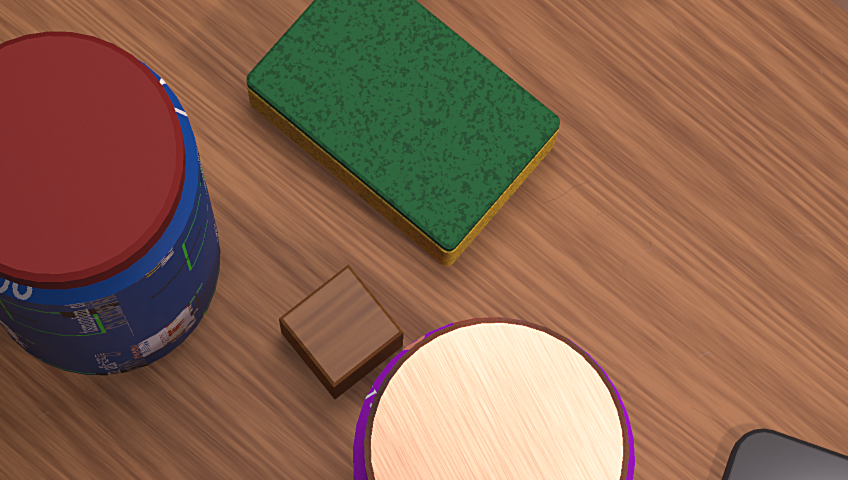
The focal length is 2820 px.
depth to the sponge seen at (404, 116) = 0.93 m
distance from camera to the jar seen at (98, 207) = 0.80 m
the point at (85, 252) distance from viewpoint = 0.80 m
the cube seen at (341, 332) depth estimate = 0.92 m
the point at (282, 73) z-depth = 0.94 m
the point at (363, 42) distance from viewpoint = 0.94 m
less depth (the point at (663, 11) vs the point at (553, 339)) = the point at (553, 339)
